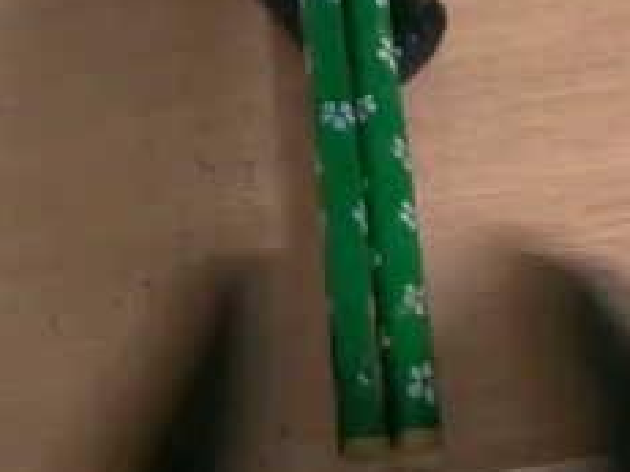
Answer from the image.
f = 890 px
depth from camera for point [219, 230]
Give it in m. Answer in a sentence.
Relative to the camera, point [219, 230] sits at a depth of 0.165 m.
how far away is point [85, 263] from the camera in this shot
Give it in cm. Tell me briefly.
Point [85, 263] appears at a camera distance of 16.4 cm.
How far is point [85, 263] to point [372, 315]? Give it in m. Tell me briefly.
The straight-line distance between point [85, 263] and point [372, 315] is 0.062 m.
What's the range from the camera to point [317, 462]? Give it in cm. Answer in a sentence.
The estimated depth of point [317, 462] from the camera is 14.8 cm.
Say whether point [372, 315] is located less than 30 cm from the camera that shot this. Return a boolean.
True
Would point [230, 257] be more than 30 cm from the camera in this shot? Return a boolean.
False
